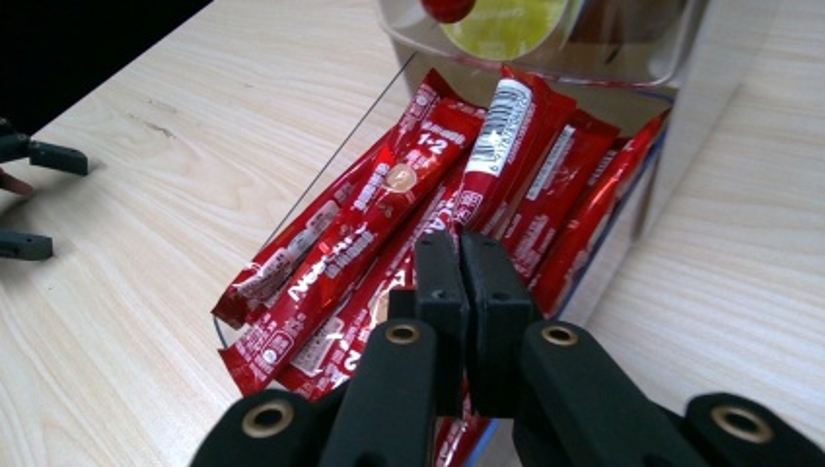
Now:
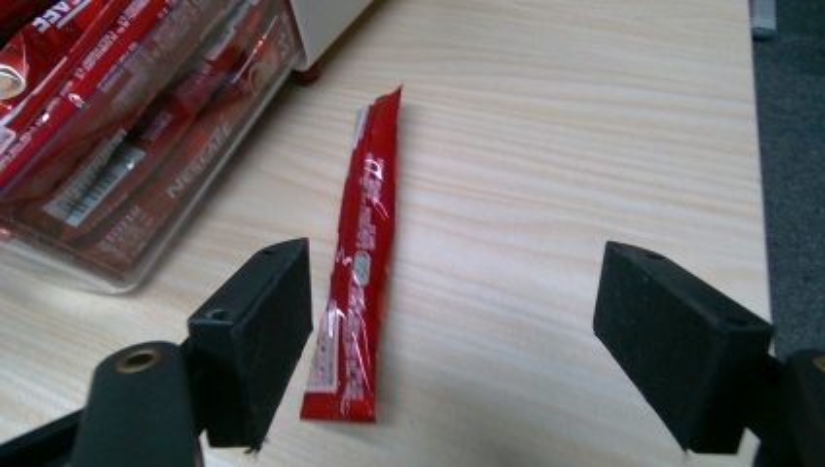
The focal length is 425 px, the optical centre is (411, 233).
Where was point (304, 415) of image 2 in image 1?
out of view
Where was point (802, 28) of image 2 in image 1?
out of view
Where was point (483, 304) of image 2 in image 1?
out of view
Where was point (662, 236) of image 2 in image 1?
out of view
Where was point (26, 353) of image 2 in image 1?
out of view
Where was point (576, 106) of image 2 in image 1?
out of view
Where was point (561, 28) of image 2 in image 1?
out of view
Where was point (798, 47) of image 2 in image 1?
out of view
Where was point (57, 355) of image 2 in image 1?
out of view
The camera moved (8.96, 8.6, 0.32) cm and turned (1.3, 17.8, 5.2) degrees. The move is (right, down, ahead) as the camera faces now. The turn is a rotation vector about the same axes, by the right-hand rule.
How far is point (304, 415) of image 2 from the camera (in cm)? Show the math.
Match in image 1: out of view, so can't triangulate
Estimated depth: about 13.0 cm
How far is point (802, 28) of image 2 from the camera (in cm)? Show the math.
Match in image 1: out of view, so can't triangulate
Estimated depth: about 123.1 cm
